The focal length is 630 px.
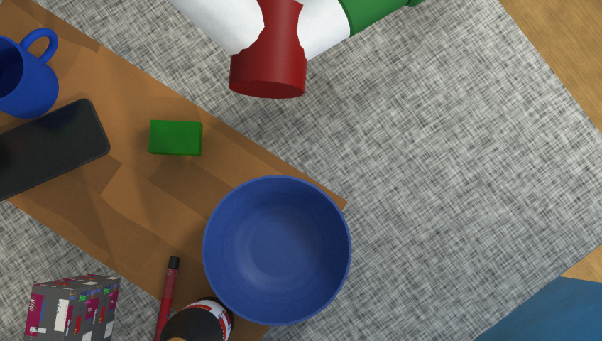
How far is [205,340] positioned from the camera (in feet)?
1.94

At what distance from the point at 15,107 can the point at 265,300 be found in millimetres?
363

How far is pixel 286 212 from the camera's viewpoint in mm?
766

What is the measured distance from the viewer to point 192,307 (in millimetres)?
646

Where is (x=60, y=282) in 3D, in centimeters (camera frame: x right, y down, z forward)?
(-24.3, 11.3, 63.7)

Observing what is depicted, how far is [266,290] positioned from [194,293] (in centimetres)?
8.8

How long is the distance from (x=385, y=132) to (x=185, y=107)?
250 mm

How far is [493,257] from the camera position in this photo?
770 mm

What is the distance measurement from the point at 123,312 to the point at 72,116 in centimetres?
24.7

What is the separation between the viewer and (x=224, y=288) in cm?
72.0

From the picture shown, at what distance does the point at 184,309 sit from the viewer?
25.14 inches

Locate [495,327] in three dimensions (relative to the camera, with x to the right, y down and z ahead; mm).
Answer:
(394, 318, 1274)

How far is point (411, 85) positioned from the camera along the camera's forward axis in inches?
31.15

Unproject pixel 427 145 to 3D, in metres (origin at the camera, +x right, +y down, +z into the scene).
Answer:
(0.158, -0.030, 0.784)

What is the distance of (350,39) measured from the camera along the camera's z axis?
79.6cm

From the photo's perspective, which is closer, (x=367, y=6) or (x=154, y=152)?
(x=367, y=6)

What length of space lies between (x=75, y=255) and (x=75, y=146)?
13.2 cm

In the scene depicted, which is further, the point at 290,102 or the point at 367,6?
the point at 290,102

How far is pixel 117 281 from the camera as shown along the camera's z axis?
0.75 metres

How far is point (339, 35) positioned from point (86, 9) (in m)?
0.39
